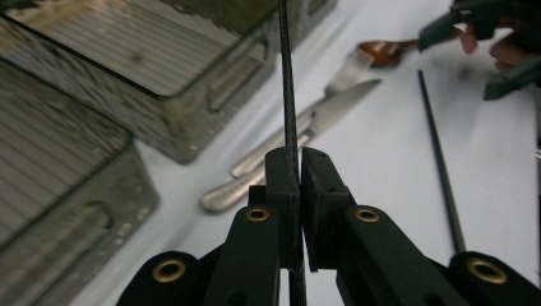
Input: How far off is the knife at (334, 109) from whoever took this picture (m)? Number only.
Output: 0.270
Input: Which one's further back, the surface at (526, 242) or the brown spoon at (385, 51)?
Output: brown spoon at (385, 51)
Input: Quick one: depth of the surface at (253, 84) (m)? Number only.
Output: 0.262
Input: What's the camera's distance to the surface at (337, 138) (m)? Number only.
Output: 0.256
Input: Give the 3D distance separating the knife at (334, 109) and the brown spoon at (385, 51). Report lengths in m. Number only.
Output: 0.108
